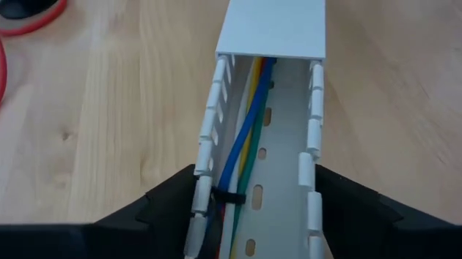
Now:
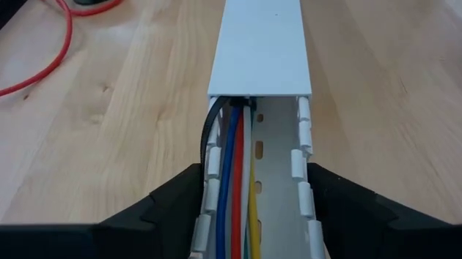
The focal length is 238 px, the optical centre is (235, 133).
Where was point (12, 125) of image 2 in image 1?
out of view
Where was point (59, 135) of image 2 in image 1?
[17, 210]
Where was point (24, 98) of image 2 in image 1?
out of view
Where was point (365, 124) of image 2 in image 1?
[388, 142]
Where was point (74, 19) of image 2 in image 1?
[7, 43]
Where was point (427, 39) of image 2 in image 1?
[434, 22]
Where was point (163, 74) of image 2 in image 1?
[137, 106]
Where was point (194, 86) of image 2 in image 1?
[178, 117]
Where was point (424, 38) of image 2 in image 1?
[431, 21]
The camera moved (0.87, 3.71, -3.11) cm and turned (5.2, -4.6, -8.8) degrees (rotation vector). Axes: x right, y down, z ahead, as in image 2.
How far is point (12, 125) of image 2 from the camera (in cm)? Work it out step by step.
Same point in image 1: out of view, so can't triangulate
Estimated depth ≈ 18.7 cm
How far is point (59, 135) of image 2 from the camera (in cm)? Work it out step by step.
Same point in image 1: (17, 210)
Lens distortion: small
Corrected for the turn = (17, 210) rotated by (-5.2, 4.6, 8.8) degrees = (35, 196)
Disparity in y = 196 − 135 = 61 px
Pixels from centre = 196 − 133 = 63 px
Depth = (focal length × move down − pixels from centre × move ahead) ÷ disparity = (238 × 3.71 − 63 × (-3.11)) ÷ 61 = (882.98 − (-195.93)) ÷ 61 = 1078.91 ÷ 61 = 17.7 cm
